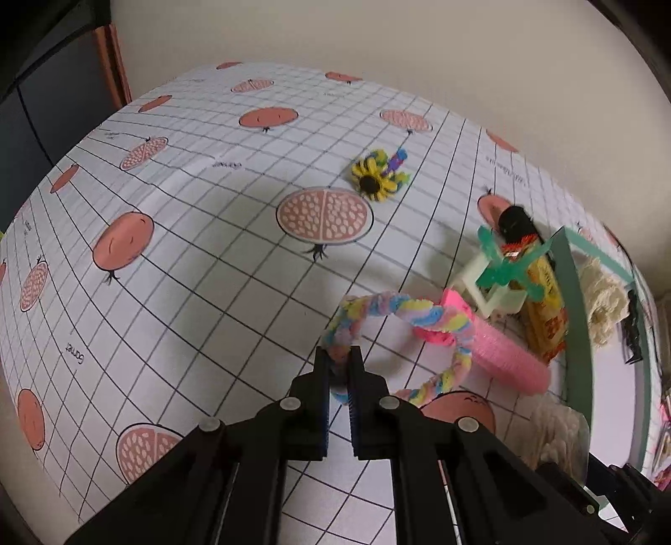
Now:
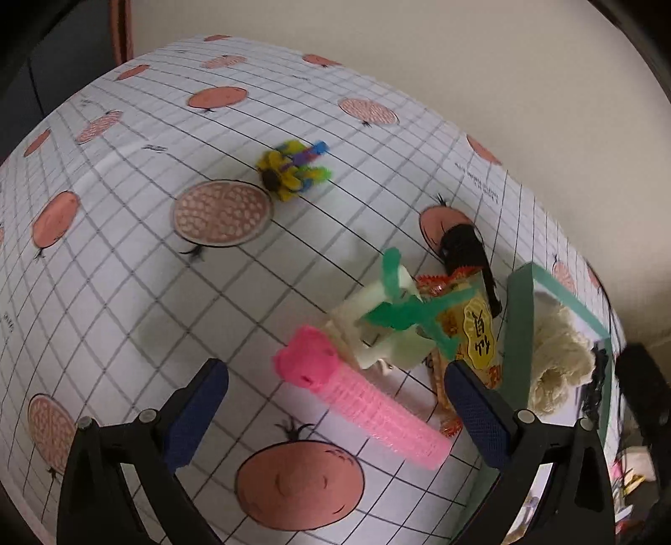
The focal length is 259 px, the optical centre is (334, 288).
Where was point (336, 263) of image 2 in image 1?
[435, 246]
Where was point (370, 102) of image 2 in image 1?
[403, 112]
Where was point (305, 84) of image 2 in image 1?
[342, 100]
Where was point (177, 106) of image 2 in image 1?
[231, 127]
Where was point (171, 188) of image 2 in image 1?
[265, 197]
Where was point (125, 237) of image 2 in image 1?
[230, 245]
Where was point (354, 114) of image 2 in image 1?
[396, 124]
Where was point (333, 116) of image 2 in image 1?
[381, 127]
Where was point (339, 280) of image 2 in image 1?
[441, 259]
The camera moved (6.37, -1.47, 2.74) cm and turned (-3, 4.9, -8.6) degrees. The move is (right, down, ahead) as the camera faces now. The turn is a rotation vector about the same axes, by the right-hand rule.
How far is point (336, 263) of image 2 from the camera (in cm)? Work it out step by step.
Same point in image 1: (435, 246)
Lens distortion: too large to triangulate
Depth ≈ 16.1 cm
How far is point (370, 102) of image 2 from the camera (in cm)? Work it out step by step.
Same point in image 1: (403, 112)
Lens distortion: too large to triangulate
Depth ≈ 25.7 cm
